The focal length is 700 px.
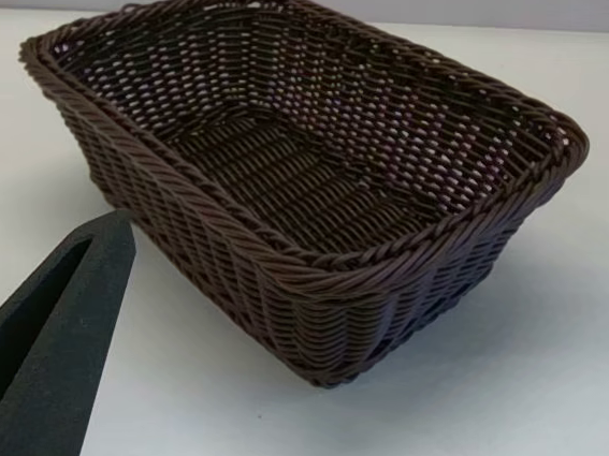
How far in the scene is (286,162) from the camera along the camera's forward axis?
0.462 m

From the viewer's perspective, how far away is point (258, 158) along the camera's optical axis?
18.37 inches

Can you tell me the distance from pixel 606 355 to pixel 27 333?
0.309m

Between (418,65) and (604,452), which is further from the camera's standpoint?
(418,65)

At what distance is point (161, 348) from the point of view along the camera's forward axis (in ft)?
1.133

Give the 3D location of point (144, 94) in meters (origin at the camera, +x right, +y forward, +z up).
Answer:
(-0.103, 0.460, 0.086)

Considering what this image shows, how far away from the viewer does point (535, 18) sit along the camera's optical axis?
2.175ft

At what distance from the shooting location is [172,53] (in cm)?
46.8

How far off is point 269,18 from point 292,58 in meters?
0.032

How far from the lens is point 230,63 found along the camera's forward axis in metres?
0.496

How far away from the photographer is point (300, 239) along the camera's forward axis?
399mm

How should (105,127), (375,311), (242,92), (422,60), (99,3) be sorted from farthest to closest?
(99,3) > (242,92) > (422,60) > (105,127) > (375,311)

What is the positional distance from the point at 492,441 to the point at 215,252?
0.149 metres

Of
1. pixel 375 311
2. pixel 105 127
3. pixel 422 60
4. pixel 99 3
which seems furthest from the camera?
pixel 99 3

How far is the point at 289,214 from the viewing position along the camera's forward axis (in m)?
0.418

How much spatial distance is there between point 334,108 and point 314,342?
0.682ft

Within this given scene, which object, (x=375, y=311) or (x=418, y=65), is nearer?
(x=375, y=311)

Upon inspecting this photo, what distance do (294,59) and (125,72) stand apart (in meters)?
0.112

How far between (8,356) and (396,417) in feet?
0.794

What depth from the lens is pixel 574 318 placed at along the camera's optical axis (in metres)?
0.355

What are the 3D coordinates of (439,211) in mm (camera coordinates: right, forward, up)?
(80, 407, 9)

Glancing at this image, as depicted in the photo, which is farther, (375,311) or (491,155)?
(491,155)

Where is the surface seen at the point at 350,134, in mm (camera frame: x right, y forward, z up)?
(31, 452, 60)
